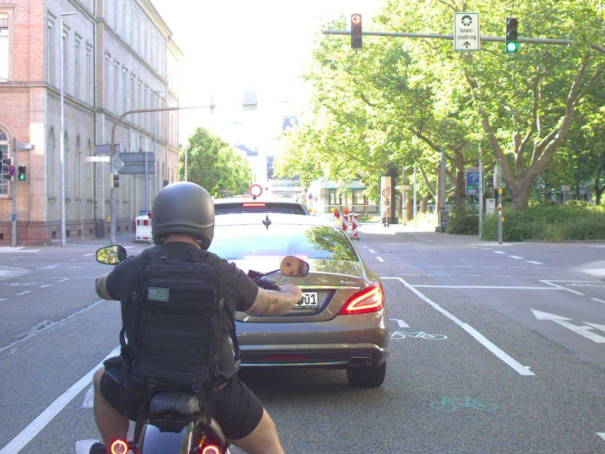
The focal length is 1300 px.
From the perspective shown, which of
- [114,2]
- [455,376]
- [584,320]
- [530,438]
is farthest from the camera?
[114,2]

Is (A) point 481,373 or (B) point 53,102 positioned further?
(B) point 53,102

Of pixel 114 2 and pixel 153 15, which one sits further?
pixel 153 15

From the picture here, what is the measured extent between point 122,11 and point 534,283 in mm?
41958

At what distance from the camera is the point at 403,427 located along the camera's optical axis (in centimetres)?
903

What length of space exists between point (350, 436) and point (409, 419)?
917 mm

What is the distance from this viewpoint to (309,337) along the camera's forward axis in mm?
9617

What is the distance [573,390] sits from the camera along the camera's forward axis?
1079cm

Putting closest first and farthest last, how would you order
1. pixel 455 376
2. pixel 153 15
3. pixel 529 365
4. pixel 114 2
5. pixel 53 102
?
pixel 455 376
pixel 529 365
pixel 53 102
pixel 114 2
pixel 153 15

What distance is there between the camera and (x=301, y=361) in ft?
31.5

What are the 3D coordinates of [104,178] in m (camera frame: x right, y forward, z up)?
(-9.10, 60.01, 2.21)

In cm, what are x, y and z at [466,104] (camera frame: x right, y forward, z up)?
(744, 5927, 555)

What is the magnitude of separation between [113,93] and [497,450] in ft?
177

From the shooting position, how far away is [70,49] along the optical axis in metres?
51.4

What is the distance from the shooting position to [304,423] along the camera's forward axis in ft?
30.0

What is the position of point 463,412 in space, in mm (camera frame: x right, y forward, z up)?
(1201, 9765, -1377)

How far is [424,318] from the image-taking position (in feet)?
57.7

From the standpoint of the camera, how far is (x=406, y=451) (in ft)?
26.6

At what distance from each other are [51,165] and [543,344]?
3592cm

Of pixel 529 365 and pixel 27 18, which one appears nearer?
pixel 529 365

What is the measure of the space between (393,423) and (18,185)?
1629 inches

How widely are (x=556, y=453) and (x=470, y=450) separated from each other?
0.53 m

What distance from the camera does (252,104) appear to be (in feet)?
170
